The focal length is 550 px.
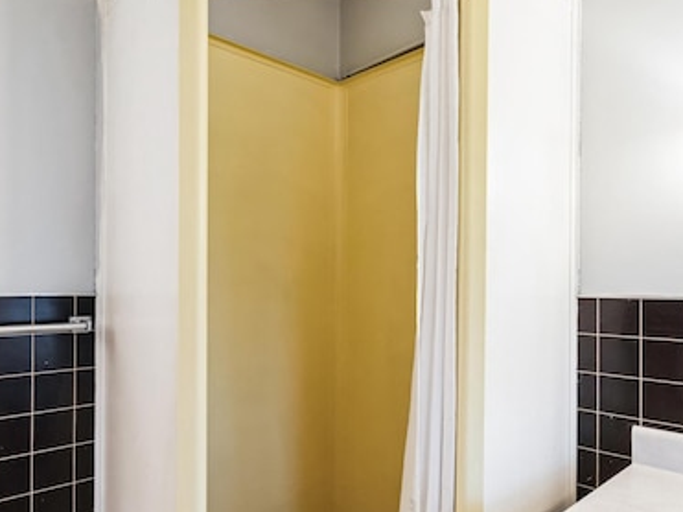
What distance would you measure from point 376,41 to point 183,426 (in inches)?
63.3

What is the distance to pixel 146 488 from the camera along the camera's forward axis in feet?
4.39

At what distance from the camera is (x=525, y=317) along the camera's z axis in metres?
1.34

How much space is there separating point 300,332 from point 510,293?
0.99 metres

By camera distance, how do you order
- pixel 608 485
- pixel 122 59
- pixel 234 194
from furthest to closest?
1. pixel 234 194
2. pixel 122 59
3. pixel 608 485

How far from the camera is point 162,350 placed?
1.27m

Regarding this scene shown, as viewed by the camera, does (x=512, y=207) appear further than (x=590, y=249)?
No

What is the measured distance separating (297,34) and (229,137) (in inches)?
21.3

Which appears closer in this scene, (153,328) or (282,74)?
(153,328)

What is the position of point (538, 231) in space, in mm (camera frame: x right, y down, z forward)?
(498, -59, 1404)

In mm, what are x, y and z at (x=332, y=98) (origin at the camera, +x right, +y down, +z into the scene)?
(-38, -621, 2245)

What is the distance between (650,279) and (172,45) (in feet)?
4.30

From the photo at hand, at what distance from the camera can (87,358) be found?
1.57m

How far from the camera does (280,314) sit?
6.64 feet

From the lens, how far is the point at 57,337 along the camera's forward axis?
152 cm

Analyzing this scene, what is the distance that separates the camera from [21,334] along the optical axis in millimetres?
1422

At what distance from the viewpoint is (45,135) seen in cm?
153

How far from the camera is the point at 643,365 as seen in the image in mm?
1425

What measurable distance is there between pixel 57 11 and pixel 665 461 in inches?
79.3

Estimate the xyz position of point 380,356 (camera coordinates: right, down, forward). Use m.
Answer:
(0.14, 0.38, 2.05)

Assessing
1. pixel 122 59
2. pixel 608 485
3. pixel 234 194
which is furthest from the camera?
pixel 234 194

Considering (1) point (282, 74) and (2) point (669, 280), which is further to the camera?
(1) point (282, 74)

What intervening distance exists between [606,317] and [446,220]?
574 millimetres
